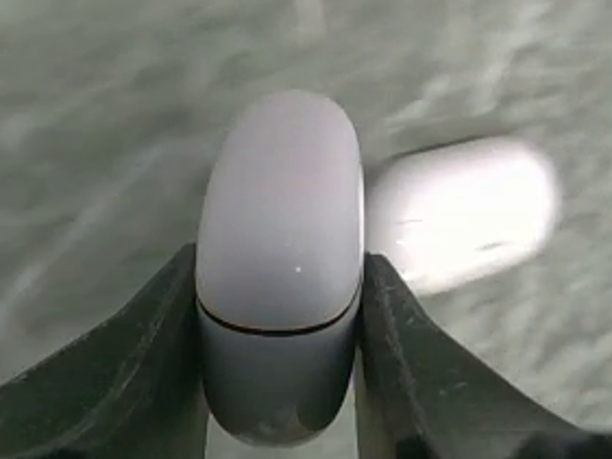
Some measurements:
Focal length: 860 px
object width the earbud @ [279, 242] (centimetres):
2.3
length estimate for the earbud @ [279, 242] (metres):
0.052
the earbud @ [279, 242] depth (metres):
0.111
